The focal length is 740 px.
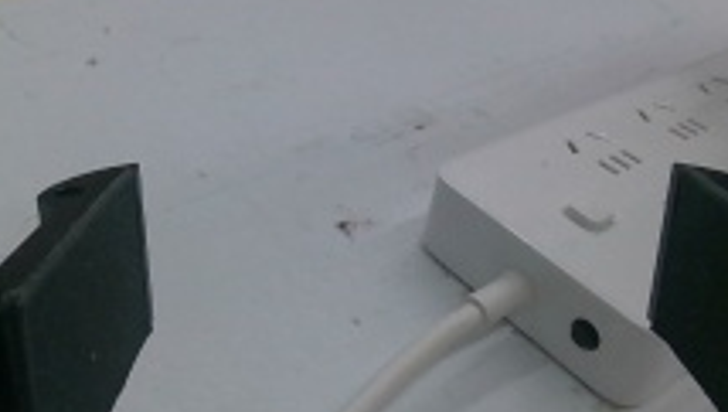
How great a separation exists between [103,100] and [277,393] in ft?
0.544

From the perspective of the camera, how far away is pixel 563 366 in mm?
212

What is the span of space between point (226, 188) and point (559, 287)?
4.79 inches

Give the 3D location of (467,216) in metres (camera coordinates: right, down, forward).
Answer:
(0.031, 0.003, 0.224)

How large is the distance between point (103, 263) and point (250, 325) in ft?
0.419

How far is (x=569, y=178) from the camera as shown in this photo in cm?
23.6

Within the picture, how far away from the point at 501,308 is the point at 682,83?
0.149m

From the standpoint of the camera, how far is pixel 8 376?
0.069m

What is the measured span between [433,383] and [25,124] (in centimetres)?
18.9

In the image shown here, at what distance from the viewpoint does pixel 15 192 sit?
24.9 cm

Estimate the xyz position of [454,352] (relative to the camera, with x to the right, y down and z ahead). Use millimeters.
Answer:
(26, 42, 213)

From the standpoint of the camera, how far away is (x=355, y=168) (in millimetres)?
281

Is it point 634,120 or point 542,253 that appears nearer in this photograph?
point 542,253

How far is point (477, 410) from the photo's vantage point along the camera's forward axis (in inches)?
7.79

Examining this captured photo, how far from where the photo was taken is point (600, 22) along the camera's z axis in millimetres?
421

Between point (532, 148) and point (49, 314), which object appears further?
point (532, 148)

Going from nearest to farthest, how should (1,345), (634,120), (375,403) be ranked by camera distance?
(1,345) < (375,403) < (634,120)

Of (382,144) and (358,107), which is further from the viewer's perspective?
(358,107)

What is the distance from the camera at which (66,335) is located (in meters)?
0.078

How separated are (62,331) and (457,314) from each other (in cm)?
13.9

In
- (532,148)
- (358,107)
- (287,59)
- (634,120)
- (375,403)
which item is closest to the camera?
(375,403)

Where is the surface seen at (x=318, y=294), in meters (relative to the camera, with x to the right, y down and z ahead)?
(-0.014, 0.027, 0.226)

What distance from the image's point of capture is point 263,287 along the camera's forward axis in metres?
0.226
